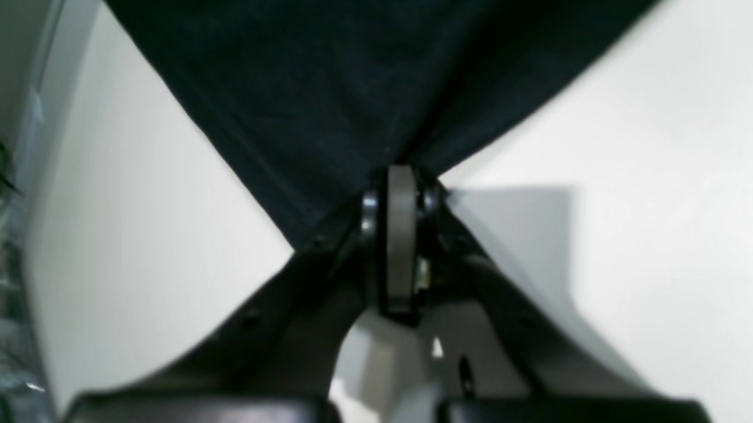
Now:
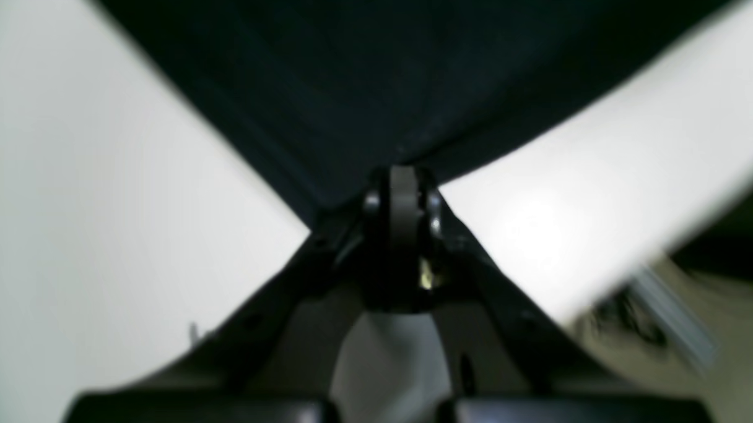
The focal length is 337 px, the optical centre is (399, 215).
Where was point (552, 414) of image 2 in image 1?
on the gripper
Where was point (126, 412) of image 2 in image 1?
on the gripper
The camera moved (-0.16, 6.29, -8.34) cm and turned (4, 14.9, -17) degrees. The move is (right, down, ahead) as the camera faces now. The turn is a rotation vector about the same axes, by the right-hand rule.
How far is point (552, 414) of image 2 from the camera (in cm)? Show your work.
Match in image 1: it moves with the camera, so can't triangulate
Depth by eye ~ 4.0 cm
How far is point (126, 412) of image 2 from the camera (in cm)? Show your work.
Match in image 1: it moves with the camera, so can't triangulate
Depth by eye ~ 4.0 cm
